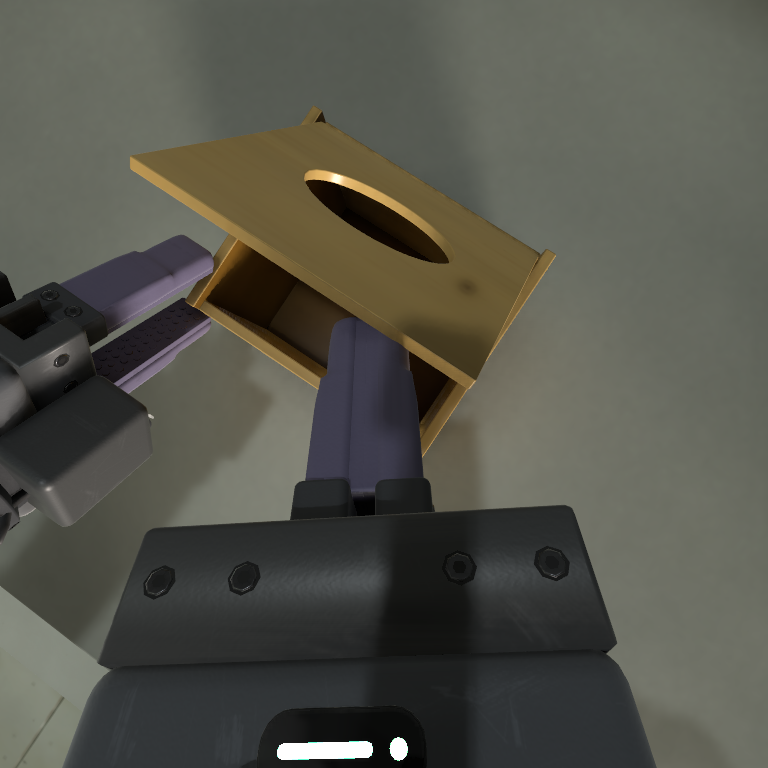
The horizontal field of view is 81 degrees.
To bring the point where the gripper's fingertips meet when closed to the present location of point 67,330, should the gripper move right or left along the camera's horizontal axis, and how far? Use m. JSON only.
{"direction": "left", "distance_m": 0.086}

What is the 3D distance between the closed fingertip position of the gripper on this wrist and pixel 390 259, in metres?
0.03

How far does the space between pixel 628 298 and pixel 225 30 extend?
0.31 meters

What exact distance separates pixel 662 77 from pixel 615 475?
0.24 m

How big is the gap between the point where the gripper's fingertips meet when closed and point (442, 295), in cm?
2.5

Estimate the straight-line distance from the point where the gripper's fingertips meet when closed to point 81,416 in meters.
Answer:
0.09

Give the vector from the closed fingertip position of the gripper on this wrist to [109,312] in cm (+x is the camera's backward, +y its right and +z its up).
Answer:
(-1.8, -8.7, 1.0)

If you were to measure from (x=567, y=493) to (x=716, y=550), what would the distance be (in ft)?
0.29

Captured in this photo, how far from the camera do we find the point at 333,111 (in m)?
0.28

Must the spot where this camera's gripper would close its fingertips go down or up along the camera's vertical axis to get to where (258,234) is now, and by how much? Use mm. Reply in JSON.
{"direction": "up", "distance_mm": 26}

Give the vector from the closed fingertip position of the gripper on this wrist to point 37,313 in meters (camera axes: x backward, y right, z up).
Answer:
(-0.003, -0.099, 0.008)

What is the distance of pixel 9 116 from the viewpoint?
0.965 ft

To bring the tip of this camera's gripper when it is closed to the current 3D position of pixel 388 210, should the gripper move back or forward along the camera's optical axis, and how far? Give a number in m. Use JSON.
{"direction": "forward", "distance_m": 0.105}

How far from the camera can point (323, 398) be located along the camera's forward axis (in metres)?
0.10

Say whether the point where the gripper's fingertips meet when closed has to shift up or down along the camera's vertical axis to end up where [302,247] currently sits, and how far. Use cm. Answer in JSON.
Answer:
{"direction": "up", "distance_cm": 2.4}

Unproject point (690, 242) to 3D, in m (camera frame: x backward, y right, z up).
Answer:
(-0.263, 0.182, 0.084)

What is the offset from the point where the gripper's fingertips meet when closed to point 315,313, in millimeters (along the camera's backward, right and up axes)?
(-143, -38, 30)

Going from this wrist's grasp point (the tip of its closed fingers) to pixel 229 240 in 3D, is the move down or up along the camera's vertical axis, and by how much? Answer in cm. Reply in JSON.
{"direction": "up", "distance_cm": 4.8}

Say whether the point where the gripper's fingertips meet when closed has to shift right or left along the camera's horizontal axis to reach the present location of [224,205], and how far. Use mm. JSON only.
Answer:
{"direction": "left", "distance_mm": 39}

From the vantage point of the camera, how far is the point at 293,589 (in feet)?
0.21
